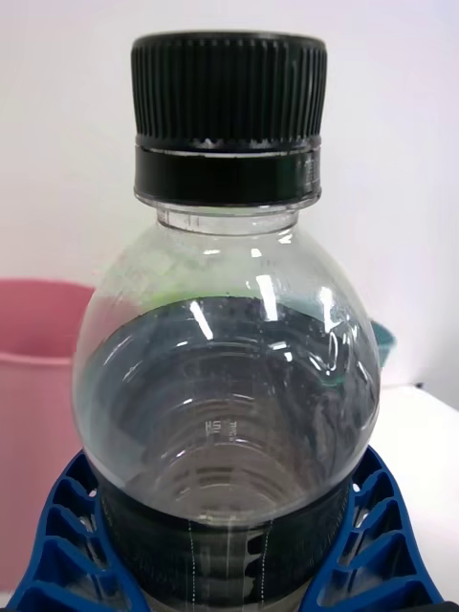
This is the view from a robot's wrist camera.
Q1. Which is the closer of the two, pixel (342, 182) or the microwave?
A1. No microwave in view, so I can't say.

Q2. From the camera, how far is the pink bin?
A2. About 240 mm.

